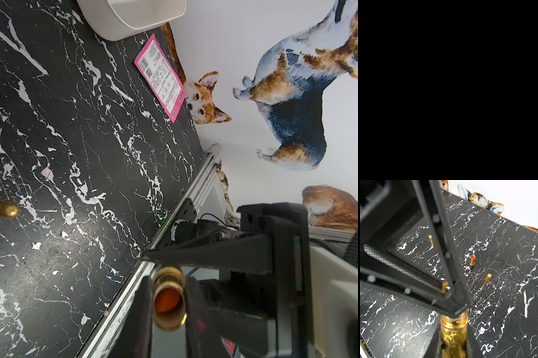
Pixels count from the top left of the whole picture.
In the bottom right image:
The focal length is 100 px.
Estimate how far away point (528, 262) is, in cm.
37.9
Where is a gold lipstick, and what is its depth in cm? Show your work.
Pixel: (453, 335)
Opposite edges: (440, 333), (466, 333)
Size in the image = 466 - 440 = 26 px
True size ~ 1.8 cm
Distance = focal length * true size / size in the image = 100 * 1.8 / 26 = 6.9 cm
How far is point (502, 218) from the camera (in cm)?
47.9
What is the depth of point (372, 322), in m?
0.327
